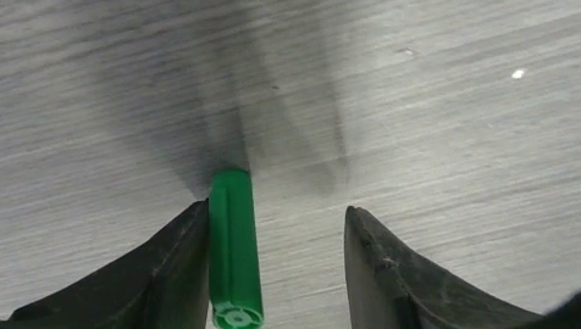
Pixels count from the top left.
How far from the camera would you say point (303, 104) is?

Roughly 13 cm.

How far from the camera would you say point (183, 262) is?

Roughly 11 cm.

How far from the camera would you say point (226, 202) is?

Roughly 14 cm.

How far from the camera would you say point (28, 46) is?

Roughly 10 cm.

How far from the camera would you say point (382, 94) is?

Roughly 13 cm.

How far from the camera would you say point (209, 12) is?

Roughly 10 cm.

